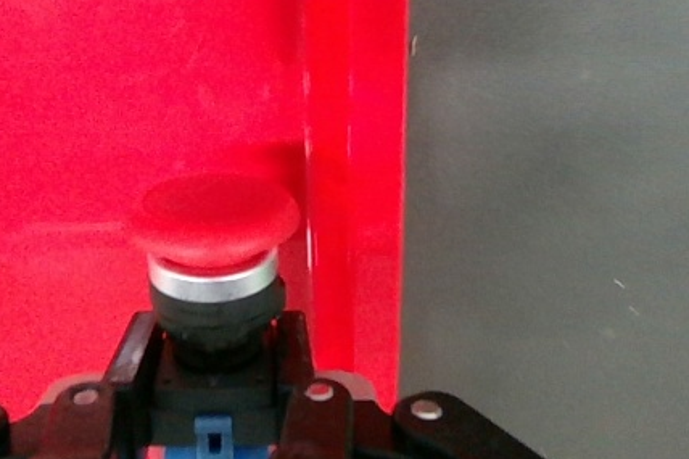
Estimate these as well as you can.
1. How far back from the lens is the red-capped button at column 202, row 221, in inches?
5.6 in
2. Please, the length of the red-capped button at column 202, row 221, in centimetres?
3.9 cm
